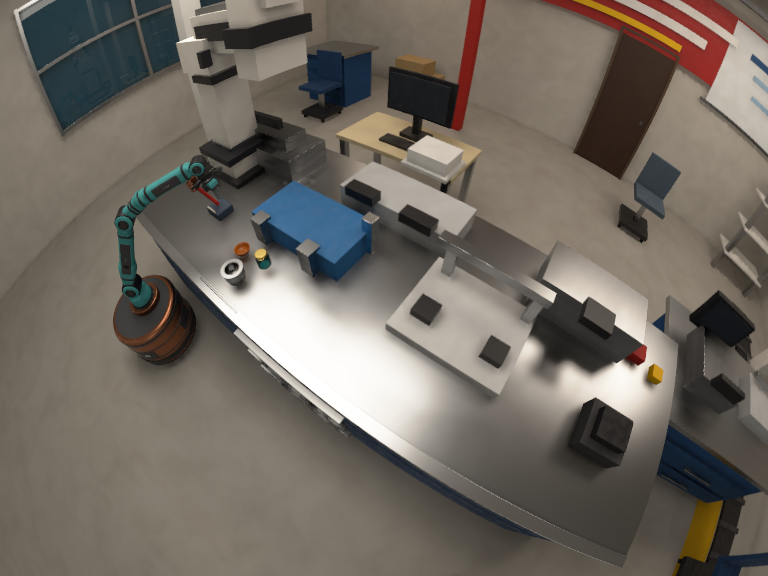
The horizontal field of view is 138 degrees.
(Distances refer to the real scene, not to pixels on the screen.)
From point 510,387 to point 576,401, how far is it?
34.1 centimetres

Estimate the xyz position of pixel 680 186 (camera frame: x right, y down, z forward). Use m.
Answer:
(4.517, -1.546, 3.171)

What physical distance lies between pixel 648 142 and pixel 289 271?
16.612 ft

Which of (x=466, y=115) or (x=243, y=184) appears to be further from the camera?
(x=466, y=115)

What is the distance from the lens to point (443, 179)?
2106 millimetres

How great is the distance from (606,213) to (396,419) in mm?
3768

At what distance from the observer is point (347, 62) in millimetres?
3775

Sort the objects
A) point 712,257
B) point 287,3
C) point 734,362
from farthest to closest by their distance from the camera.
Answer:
point 712,257 → point 734,362 → point 287,3

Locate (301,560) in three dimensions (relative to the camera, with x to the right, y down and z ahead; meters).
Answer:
(-0.498, 1.643, 1.378)

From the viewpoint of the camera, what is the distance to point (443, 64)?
439.1 centimetres

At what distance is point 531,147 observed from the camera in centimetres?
397.7

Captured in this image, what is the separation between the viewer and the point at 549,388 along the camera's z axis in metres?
1.22

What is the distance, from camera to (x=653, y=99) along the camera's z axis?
2646 mm

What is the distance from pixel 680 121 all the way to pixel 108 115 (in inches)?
311.40

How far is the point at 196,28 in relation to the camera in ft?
3.54

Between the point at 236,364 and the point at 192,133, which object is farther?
the point at 192,133

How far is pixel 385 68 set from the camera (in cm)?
504.8

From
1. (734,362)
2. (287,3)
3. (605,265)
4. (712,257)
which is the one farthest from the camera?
(712,257)

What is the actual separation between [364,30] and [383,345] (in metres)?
6.05

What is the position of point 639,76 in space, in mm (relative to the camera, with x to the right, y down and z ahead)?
(3394, -2810, 2574)

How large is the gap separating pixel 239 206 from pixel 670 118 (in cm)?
529.8

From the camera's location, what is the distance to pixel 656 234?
10.355 feet

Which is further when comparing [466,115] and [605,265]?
[466,115]
